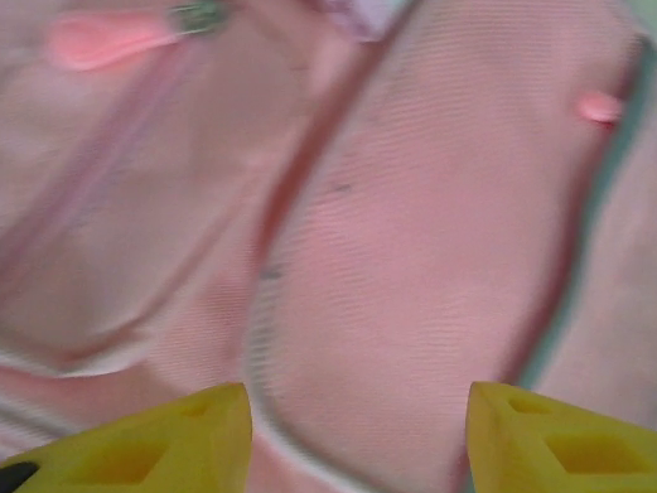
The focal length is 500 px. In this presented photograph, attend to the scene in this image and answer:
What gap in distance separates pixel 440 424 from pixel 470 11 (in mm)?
139

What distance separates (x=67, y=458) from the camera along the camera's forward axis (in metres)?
0.068

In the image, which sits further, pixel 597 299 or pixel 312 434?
pixel 597 299

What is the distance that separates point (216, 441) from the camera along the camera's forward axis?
0.247ft

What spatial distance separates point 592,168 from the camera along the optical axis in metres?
0.187

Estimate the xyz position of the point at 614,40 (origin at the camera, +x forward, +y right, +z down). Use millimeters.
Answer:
(201, 122, -88)

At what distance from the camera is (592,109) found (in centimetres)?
19.1

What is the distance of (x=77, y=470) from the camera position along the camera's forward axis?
66 mm

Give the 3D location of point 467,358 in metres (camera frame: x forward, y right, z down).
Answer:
(0.160, 0.045, 0.036)

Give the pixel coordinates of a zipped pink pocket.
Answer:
[450, 276]

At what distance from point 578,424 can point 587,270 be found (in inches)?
4.81

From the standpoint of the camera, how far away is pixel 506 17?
0.579ft

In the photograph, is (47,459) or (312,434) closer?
(47,459)

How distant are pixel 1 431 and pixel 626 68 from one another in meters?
0.246

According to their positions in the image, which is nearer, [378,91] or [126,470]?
[126,470]

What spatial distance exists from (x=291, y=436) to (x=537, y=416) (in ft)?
0.251

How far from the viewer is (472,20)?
0.169 m

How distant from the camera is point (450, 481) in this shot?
149 mm
